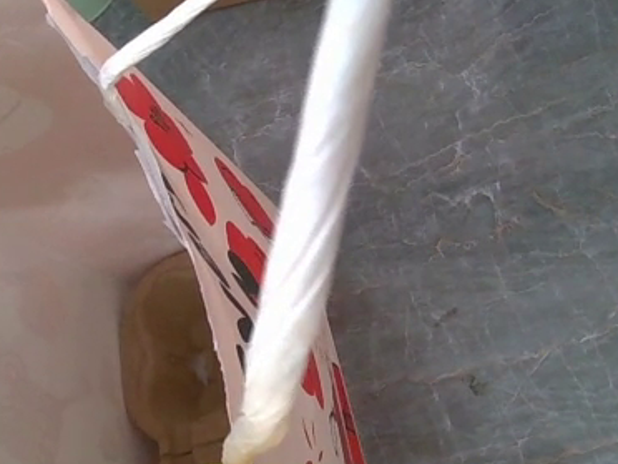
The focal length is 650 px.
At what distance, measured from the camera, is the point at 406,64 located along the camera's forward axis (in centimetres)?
39.9

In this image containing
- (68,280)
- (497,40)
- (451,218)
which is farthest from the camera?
(497,40)

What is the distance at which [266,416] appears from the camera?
0.273 ft

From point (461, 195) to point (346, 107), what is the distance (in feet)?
0.976

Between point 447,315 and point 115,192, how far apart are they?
0.590 ft

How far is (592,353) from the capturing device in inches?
12.57

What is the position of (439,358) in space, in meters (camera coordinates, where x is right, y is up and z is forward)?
(0.066, -0.065, 0.339)

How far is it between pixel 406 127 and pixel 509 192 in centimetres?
7.1

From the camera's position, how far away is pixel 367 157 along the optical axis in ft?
1.271

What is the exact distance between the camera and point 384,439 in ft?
1.097

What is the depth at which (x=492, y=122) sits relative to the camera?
1.217ft

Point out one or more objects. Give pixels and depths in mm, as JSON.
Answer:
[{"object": "bag handle", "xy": [333, 147], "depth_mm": 77}]

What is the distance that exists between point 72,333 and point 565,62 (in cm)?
29.7

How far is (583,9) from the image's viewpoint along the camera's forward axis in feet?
1.233

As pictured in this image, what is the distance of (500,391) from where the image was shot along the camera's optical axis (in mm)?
325

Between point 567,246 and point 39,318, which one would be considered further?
point 567,246

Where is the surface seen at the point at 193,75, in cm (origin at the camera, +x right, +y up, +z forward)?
(-8.0, 10.8, 44.8)

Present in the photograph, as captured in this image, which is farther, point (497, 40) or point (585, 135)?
point (497, 40)
